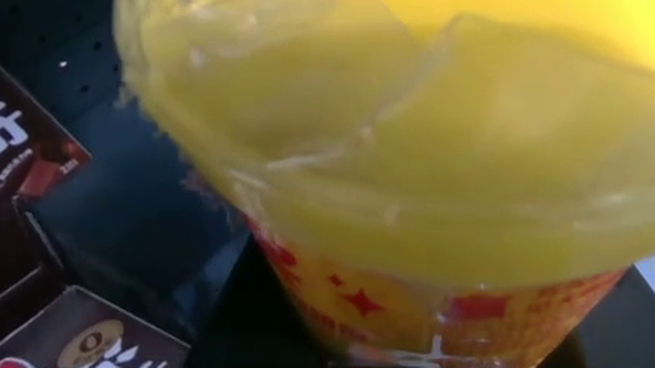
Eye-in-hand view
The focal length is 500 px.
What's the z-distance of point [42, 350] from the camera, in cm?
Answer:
About 15.2 centimetres.
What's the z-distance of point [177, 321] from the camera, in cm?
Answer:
About 23.5 centimetres.
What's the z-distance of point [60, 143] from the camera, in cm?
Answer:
About 31.4 centimetres.
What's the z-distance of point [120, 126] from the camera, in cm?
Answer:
About 35.7 centimetres.
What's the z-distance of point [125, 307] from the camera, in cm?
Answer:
About 17.4 centimetres.
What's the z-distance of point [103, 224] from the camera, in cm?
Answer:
About 32.7 centimetres.
